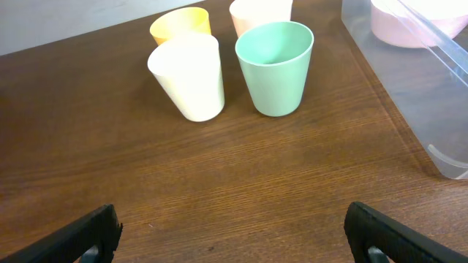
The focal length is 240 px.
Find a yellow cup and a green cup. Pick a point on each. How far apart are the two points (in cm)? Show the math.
Yellow cup: at (184, 20), depth: about 32.7 cm
Green cup: at (273, 47), depth: about 27.2 cm
Gap in the image plane: about 12.8 cm
Depth gap = 32.7 - 27.2 = 5.5 cm
Straight-line distance = sqrt(gap in the image plane^2 + depth gap^2) = sqrt(12.8^2 + 5.5^2) = 13.9 cm
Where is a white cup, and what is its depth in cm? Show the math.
Location: (184, 63)
Edge pixels: (181, 36), (190, 119)
Size in pixels = sqrt((190 - 181)^2 + (119 - 36)^2) = 83 px
Physical size: about 9.7 cm
Depth = focal length * physical size / size in pixels = 240 * 9.7 / 83 = 28.0 cm
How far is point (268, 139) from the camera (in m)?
0.27
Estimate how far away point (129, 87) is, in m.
0.38
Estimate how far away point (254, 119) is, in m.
0.29
